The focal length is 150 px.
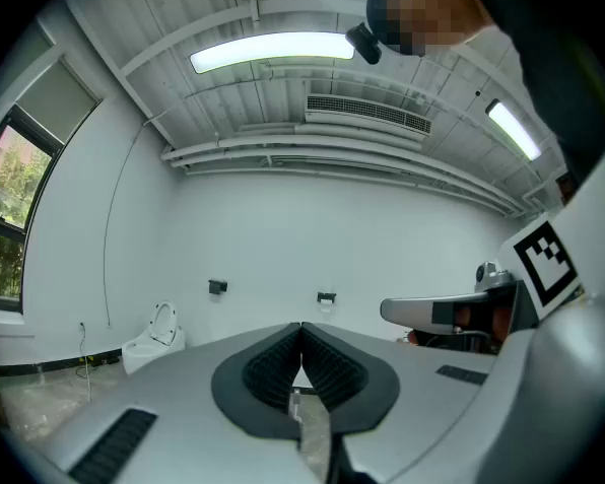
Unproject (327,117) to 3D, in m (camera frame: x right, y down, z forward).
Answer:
(0.244, -1.193, 1.225)

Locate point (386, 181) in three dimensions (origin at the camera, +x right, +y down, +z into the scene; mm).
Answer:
(1042, -760, 1713)

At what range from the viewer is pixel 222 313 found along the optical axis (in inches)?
55.93

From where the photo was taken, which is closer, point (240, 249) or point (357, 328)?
point (357, 328)

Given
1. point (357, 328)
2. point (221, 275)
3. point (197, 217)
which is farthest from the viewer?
point (197, 217)

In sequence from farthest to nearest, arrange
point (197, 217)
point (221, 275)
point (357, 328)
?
1. point (197, 217)
2. point (221, 275)
3. point (357, 328)

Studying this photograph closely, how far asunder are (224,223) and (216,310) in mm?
1000

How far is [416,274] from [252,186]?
2209mm

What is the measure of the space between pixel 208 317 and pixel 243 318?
0.42m

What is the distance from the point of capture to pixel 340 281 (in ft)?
4.88

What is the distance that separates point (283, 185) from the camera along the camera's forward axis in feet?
5.93

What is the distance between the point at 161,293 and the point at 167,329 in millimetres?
679

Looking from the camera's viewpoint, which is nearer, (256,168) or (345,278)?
(345,278)

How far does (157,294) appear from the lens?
1456mm

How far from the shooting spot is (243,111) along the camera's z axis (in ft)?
4.48

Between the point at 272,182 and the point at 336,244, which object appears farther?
the point at 272,182

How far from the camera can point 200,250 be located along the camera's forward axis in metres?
1.61

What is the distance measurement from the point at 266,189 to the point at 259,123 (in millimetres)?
825

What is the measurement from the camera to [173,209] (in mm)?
1783

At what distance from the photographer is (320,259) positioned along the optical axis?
155.2cm

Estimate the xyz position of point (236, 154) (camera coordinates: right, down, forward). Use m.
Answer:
(-0.772, -1.031, 1.573)

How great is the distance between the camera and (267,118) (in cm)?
146.6

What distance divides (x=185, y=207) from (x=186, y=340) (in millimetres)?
1720
